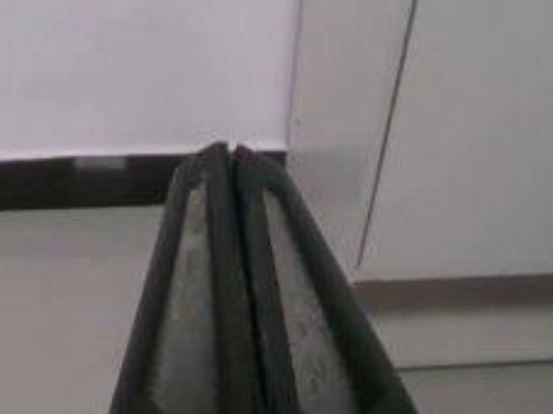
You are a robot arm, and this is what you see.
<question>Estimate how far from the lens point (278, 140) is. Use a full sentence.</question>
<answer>The z-distance from the camera to point (278, 140) is 31 inches.</answer>
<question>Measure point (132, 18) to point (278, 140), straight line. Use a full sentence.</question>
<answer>Point (132, 18) and point (278, 140) are 8 inches apart.</answer>
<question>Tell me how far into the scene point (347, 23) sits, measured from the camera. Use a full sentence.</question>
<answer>The z-distance from the camera to point (347, 23) is 22 inches.</answer>
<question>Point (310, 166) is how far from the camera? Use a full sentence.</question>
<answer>Along the camera's viewing axis, point (310, 166) is 27 inches out.</answer>
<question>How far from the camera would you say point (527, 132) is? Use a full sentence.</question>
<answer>From the lens, point (527, 132) is about 21 inches away.</answer>
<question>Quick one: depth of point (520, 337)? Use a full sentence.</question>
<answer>The estimated depth of point (520, 337) from the camera is 29 inches.</answer>
